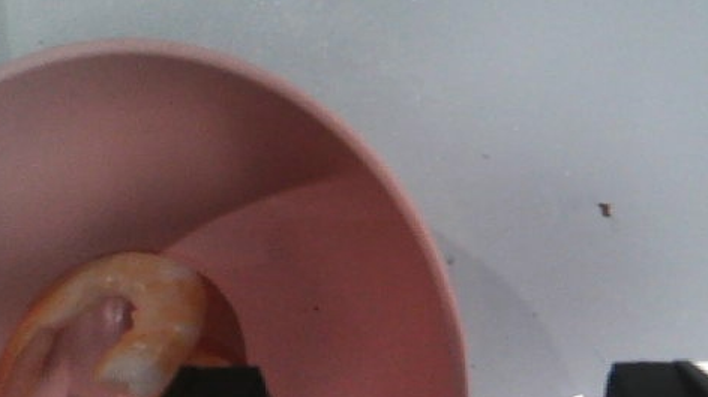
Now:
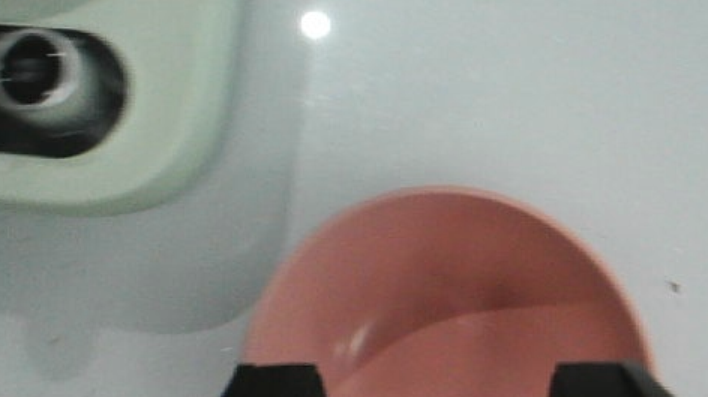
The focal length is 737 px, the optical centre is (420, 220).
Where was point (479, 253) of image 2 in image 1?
[296, 243]
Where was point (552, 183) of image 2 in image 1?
[391, 93]
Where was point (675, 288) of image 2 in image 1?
[606, 211]
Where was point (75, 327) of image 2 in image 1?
out of view
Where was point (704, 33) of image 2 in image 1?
out of view
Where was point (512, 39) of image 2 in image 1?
out of view
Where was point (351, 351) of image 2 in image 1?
out of view
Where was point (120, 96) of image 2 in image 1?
out of view
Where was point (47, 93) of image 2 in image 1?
out of view
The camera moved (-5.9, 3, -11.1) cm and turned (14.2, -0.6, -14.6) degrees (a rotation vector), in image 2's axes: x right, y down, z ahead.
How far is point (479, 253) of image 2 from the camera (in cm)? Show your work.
Match in image 1: (296, 243)
Lens distortion: small
Corrected for the turn = (296, 243) rotated by (-14.2, 0.6, 14.6) degrees = (274, 396)
Parallax in x = 274 - 479 = -205 px
Pixels from centre = 274 - 420 = -146 px
Depth = (focal length · move right - pixels from centre · move ahead) / parallax = (737 · (-5.9) - (-146) · (-11.1)) / (-205) = (-4348.3 - 1620.6) / (-205) = -5968.9 / (-205) = 29.1 cm
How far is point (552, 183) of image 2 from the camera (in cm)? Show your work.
Match in image 1: (391, 93)
Lens distortion: small
Corrected for the turn = (391, 93) rotated by (-14.2, 0.6, 14.6) degrees = (408, 273)
Parallax in x = 408 - 552 = -144 px
Pixels from centre = 408 - 420 = -12 px
Depth = (focal length · move right - pixels from centre · move ahead) / parallax = (737 · (-5.9) - (-12) · (-11.1)) / (-144) = (-4348.3 - 133.2) / (-144) = -4481.5 / (-144) = 31.1 cm
